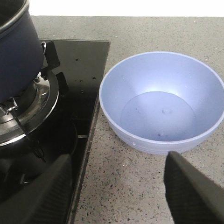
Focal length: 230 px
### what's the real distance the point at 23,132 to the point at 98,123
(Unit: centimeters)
Straight line: 10.4 centimeters.

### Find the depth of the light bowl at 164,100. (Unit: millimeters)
Looks like 338 millimeters.

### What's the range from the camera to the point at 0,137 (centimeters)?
Approximately 31.8 centimeters.

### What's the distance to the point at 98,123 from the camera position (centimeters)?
About 33.5 centimeters from the camera.

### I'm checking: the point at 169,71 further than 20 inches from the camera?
No

